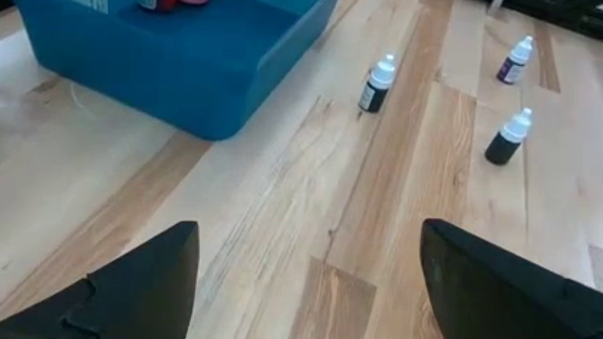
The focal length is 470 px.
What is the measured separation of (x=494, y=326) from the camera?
3.12 inches

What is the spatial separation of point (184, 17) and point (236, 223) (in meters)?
0.25

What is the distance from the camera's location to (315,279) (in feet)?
0.86

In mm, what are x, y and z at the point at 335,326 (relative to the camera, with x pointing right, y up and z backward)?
(17, -82, -245)

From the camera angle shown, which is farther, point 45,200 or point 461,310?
point 45,200

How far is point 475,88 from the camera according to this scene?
1.551ft

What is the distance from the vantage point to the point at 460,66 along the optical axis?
50.1 centimetres

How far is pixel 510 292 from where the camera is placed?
0.245ft

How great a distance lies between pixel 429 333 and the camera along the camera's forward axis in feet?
0.84

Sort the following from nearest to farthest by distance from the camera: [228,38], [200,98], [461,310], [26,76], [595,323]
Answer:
[595,323] < [461,310] < [200,98] < [26,76] < [228,38]

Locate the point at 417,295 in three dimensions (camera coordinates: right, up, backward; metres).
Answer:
(0.066, -0.072, -0.272)

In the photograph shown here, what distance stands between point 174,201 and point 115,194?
0.03m

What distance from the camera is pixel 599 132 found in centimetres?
46.8

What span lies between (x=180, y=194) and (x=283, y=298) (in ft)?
0.29

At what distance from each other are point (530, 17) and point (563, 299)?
27.64 inches

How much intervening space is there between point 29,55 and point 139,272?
336 mm

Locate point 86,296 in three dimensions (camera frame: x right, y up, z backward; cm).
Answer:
(-3.2, -1.9, -6.7)

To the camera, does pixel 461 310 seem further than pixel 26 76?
No

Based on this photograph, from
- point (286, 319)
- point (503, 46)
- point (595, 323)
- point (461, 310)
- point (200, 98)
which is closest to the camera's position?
point (595, 323)

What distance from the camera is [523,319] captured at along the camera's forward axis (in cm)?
7.2

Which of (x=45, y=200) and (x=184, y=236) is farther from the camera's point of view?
(x=45, y=200)

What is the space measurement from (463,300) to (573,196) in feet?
1.12

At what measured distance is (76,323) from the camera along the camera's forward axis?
60 millimetres
